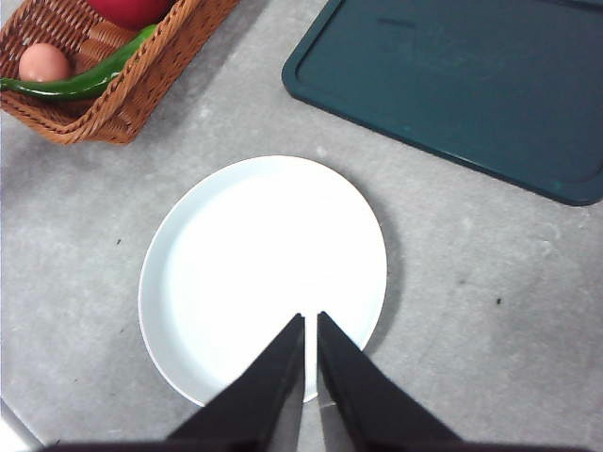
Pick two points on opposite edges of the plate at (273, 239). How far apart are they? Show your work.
Actual size ≈ 18.4 cm
Edge pixels: (140, 285), (385, 272)
Size in the image = sqrt((385 - 140)^2 + (285 - 272)^2) = 245 px
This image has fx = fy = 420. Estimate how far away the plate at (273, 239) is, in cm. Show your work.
Distance from the camera = focal length * actual size / size in the image = 420 * 18.4 / 245 = 31.5 cm
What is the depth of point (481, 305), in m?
0.270
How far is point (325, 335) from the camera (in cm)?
10.4
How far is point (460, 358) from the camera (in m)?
0.263
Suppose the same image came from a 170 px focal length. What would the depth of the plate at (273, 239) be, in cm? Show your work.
Distance from the camera = focal length * actual size / size in the image = 170 * 18.4 / 245 = 12.8 cm
